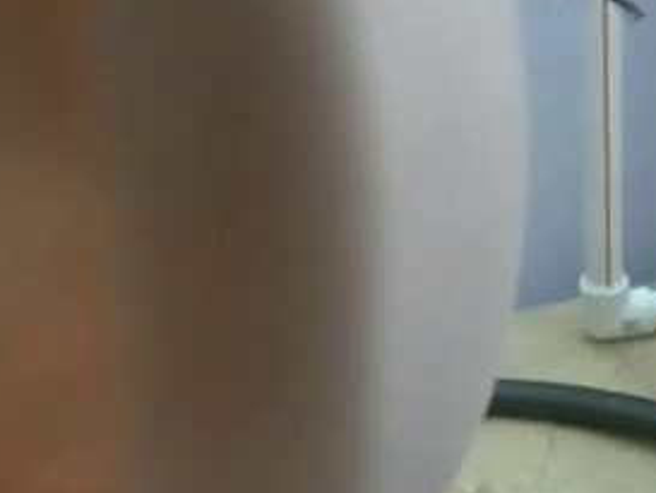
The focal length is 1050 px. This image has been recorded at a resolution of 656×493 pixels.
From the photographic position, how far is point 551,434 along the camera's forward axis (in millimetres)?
691

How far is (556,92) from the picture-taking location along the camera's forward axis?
77.6 cm

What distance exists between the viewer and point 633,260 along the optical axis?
0.857 meters

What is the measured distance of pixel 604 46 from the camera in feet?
2.143

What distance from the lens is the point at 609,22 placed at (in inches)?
25.44

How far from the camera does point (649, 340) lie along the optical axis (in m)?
0.758

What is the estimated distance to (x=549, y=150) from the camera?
0.795 metres
